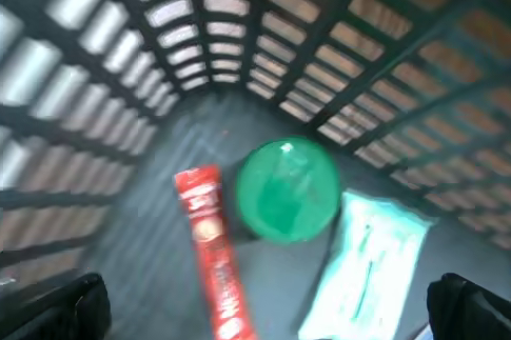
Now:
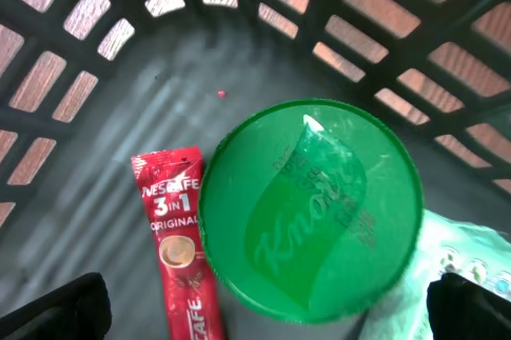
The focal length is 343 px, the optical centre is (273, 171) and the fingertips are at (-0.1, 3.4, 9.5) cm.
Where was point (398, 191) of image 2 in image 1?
[328, 178]
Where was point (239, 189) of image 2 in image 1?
[254, 181]
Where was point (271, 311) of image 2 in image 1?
[272, 237]
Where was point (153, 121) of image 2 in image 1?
[184, 152]
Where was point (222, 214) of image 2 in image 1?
[247, 193]
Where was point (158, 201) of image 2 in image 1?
[191, 201]
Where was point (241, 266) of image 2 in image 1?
[256, 219]
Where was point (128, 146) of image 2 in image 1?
[170, 168]
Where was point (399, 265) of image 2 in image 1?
[332, 216]
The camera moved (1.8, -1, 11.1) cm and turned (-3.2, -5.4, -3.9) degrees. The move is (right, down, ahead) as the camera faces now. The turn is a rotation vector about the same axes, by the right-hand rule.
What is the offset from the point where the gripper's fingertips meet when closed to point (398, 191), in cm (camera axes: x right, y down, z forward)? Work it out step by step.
Match in image 1: (328, 178)
Lens distortion: small
Corrected for the turn = (328, 178) rotated by (3.2, 5.4, 3.9) degrees = (362, 164)
Parallax in x = 362 - 398 = -36 px
Pixels from centre = 362 - 273 = 89 px
Depth = (focal length * move right - pixels from centre * move ahead) / parallax = (343 * 1.8 - 89 * 11.1) / (-36) = (617.4 - 987.9) / (-36) = -370.5 / (-36) = 10.3 cm
Right of the camera = (x - centre x) * depth / focal length = (398 - 273) * 10.3 / 343 = 3.8 cm
Down from the camera = (y - centre y) * depth / focal length = (191 - 171) * 10.3 / 343 = 0.6 cm
Offset = (right, down, depth) - fingertips = (3.8, 0.6, 10.3) - (-0.1, 3.4, 9.5) = (3.9, -2.8, 0.8) cm
Between the fingers? no
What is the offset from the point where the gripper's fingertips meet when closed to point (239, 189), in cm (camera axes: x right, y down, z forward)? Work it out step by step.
Match in image 1: (254, 181)
Lens distortion: small
Corrected for the turn = (254, 181) rotated by (3.2, 5.4, 3.9) degrees = (286, 162)
Parallax in x = 286 - 239 = 47 px
Pixels from centre = 286 - 273 = 13 px
Depth = (focal length * move right - pixels from centre * move ahead) / parallax = (343 * 1.8 - 13 * 11.1) / 47 = (617.4 - 144.3) / 47 = 473.1 / 47 = 10.1 cm
Right of the camera = (x - centre x) * depth / focal length = (239 - 273) * 10.1 / 343 = -1.0 cm
Down from the camera = (y - centre y) * depth / focal length = (189 - 171) * 10.1 / 343 = 0.5 cm
Offset = (right, down, depth) - fingertips = (-1.0, 0.5, 10.1) - (-0.1, 3.4, 9.5) = (-0.9, -2.9, 0.6) cm
Between the fingers? no
